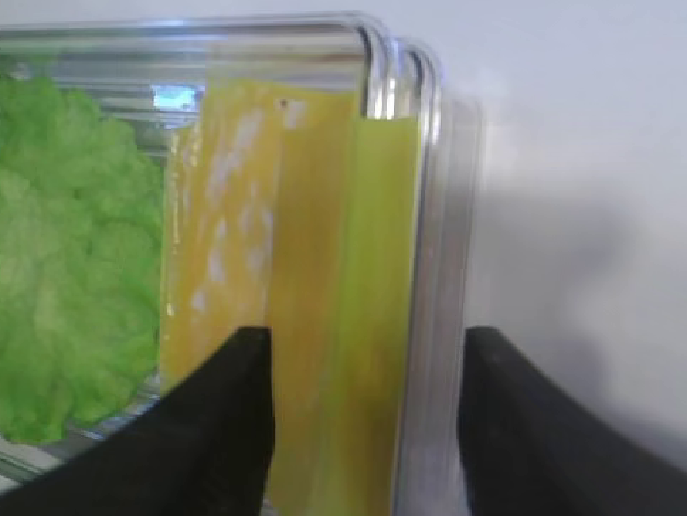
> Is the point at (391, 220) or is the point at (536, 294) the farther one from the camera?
point at (536, 294)
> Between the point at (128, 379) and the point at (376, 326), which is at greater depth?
point at (128, 379)
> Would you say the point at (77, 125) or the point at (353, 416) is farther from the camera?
point at (77, 125)
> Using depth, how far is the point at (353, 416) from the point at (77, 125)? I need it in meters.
0.149
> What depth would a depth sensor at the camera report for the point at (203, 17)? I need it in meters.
0.236
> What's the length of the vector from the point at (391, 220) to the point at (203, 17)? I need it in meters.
0.153
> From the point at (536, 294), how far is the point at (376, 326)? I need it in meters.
0.083
